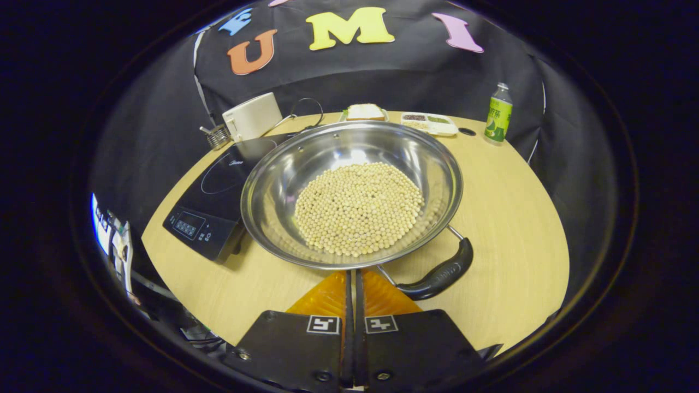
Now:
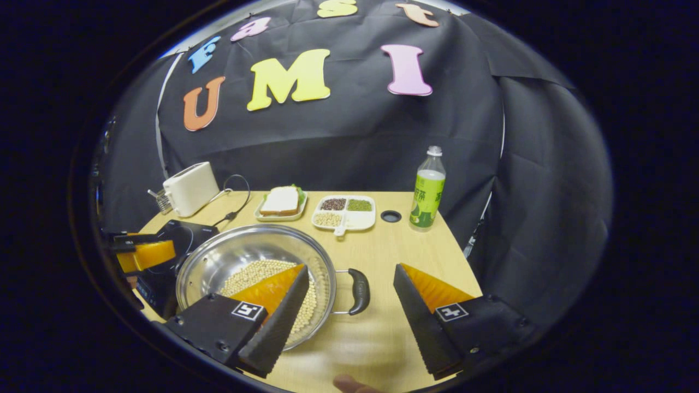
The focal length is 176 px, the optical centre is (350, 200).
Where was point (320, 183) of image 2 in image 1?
[391, 106]
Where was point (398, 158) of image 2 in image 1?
[460, 94]
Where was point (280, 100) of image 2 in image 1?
[346, 42]
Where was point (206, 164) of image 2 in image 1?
[270, 94]
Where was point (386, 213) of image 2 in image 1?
[462, 129]
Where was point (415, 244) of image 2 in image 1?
[494, 152]
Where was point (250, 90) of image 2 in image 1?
[310, 35]
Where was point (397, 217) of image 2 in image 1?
[472, 133]
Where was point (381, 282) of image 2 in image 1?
[479, 171]
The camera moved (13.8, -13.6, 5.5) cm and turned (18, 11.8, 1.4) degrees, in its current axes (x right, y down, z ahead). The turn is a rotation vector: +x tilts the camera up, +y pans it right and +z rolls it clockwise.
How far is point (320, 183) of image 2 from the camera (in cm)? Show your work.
Same point in image 1: (391, 106)
Lens distortion: too large to triangulate
Estimated depth ≈ 72.0 cm
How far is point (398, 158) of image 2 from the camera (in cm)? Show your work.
Same point in image 1: (460, 94)
Lens distortion: too large to triangulate
Estimated depth ≈ 65.0 cm
